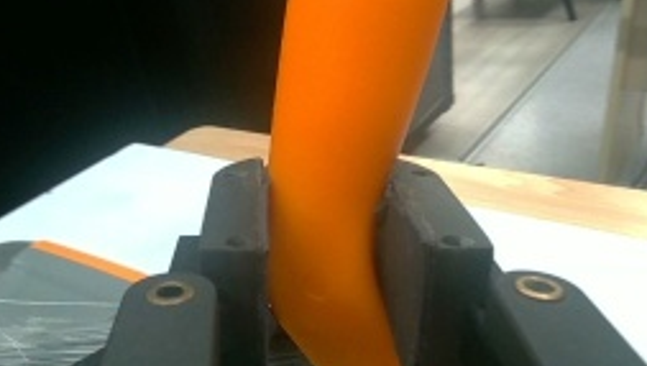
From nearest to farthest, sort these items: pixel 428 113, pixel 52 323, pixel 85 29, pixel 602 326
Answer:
pixel 602 326 < pixel 52 323 < pixel 85 29 < pixel 428 113

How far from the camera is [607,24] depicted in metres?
3.115

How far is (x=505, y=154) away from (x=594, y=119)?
423 millimetres

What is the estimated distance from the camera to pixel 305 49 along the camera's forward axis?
86mm

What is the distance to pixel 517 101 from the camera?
232.6 centimetres

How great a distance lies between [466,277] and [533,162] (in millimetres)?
1884

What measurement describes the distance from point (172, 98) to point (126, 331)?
1.531 metres

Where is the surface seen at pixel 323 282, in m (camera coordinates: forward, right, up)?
(0.095, 0.000, -0.017)

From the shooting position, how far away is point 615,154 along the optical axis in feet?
5.044

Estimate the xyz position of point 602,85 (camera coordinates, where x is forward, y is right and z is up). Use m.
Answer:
(2.353, 1.118, 0.388)

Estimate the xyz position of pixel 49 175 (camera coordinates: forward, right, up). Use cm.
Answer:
(127.3, -65.2, 1.9)

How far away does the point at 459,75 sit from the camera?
2.679 meters

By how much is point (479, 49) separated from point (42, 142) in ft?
7.683

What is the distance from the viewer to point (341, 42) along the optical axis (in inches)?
3.28

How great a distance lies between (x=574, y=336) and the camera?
0.066 metres

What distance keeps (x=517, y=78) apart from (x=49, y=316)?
8.159 ft

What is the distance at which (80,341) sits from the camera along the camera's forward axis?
1.163 ft

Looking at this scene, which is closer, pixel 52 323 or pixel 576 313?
pixel 576 313

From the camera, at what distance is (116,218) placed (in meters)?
0.498

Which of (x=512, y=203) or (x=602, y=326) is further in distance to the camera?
(x=512, y=203)

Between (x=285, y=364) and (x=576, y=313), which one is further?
(x=285, y=364)

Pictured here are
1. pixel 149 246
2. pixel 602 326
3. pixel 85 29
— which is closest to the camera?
pixel 602 326

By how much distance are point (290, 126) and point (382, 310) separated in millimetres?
37
